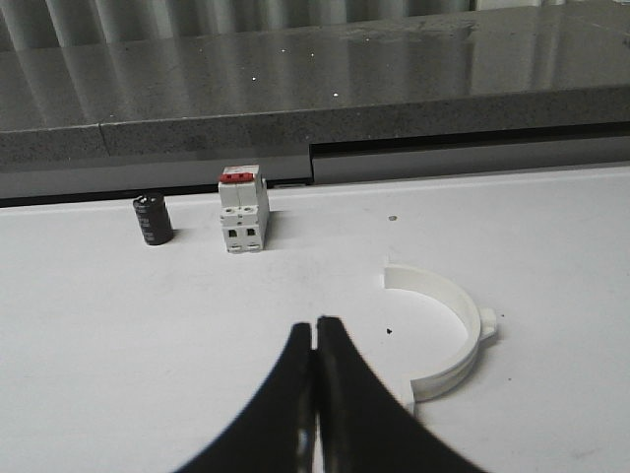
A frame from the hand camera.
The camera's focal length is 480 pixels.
Give an estimate of the distance between point (447, 322) and point (538, 168). In cm, please. Reply in plain English. -> Between point (447, 322) and point (538, 168), the distance is 29.7 cm.
Roughly how far is point (327, 162) from point (286, 355) in the actual scene (cm)? Reply in plain English. -> Between point (327, 162) and point (286, 355), the distance is 49.2 cm.
How far off is point (538, 168) from whoever took this picture (cm)? Reply in plain English. -> Looking through the camera, point (538, 168) is about 56.9 cm away.
Distance of point (79, 202) from the lens (cm)? Reply in plain English. -> The distance from the camera to point (79, 202) is 60.0 cm.
How far from the camera would you say point (216, 393) is (cm)? Reply in plain English. -> Measured from the camera, point (216, 393) is 32.5 cm away.
Is the distance from the camera to point (447, 322) smaller than the distance from the camera to point (150, 440)? -> no
Point (286, 355) is how far from the camera (cm)? Reply in plain English. -> Looking through the camera, point (286, 355) is about 9.5 cm away.
So how far away from us is point (327, 162) in this picture (cm)? Reply in plain English. -> The depth at point (327, 162) is 57.7 cm.
